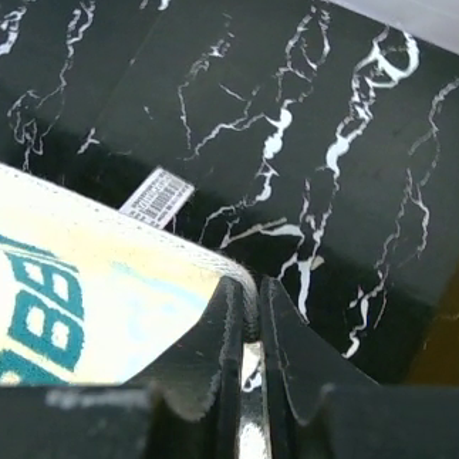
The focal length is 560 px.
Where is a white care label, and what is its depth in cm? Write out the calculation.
Location: (159, 198)
Opposite edges: (141, 185), (174, 214)
Size in pixels = sqrt((174 - 141)**2 + (214 - 185)**2) = 44 px
Real size ~ 2.4 cm
Depth = focal length * real size / size in pixels = 560 * 2.4 / 44 = 30.5 cm
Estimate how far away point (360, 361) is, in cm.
27.3
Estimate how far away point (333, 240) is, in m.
0.29
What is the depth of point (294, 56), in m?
0.31
